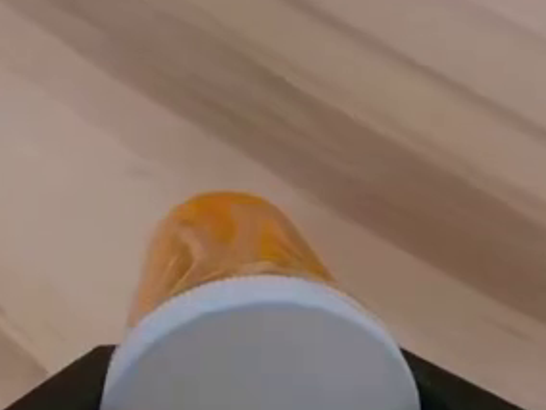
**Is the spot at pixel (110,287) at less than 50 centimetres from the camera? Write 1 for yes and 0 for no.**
1

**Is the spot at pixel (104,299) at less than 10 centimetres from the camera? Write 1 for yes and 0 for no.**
0

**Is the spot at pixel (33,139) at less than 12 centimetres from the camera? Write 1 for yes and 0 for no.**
0

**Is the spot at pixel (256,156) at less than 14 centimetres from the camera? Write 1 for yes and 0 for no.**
0

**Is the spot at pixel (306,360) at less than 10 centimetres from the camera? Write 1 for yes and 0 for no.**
1

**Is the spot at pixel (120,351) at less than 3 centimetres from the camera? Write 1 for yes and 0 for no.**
0

